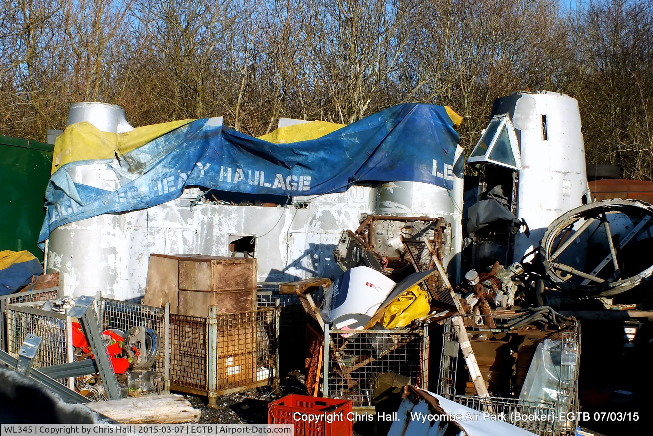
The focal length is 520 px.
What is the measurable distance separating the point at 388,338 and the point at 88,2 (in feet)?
44.2

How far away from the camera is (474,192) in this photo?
469 inches

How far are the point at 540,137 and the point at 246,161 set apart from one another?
6.10 metres

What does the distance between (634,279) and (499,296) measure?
1921 millimetres

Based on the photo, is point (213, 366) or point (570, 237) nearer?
point (213, 366)

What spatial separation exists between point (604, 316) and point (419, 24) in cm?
1348

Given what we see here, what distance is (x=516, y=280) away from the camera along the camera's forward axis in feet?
29.2

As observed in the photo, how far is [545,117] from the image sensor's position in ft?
35.8

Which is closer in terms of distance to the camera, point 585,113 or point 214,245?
point 214,245

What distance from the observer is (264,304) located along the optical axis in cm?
839

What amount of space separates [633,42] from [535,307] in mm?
16080

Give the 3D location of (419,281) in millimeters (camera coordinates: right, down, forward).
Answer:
(1154, 784, 6414)

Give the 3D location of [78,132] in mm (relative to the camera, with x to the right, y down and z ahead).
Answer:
(-4335, -1491, 9078)

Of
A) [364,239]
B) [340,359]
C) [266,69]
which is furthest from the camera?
[266,69]

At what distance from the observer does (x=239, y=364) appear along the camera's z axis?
22.4 feet

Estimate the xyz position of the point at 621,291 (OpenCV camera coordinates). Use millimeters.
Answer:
(4324, 1075, 7613)

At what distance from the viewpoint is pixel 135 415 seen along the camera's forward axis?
459cm

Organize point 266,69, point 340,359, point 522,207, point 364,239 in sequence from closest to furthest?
point 340,359
point 364,239
point 522,207
point 266,69

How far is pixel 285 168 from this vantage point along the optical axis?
9797mm

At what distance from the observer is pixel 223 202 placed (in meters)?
9.72

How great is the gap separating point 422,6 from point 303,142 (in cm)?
1062

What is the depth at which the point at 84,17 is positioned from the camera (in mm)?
14570

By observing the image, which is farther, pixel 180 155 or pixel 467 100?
pixel 467 100
